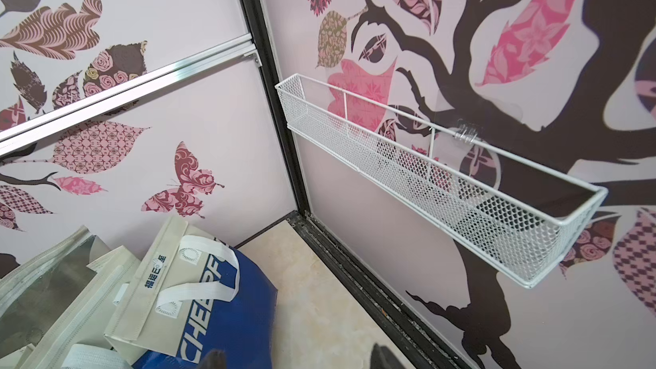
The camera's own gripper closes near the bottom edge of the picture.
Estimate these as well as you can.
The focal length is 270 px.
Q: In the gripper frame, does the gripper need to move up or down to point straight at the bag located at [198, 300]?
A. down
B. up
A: A
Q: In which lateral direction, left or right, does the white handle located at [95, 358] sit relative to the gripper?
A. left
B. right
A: A
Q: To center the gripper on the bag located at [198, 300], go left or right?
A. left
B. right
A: A
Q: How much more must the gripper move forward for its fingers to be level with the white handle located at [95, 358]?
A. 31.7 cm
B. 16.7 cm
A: B
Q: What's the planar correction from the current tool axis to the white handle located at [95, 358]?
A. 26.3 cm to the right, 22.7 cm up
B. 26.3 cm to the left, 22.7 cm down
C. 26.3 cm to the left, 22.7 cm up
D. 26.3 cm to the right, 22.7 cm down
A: B
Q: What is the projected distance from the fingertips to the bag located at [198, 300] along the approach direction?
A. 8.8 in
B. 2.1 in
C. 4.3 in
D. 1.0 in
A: A
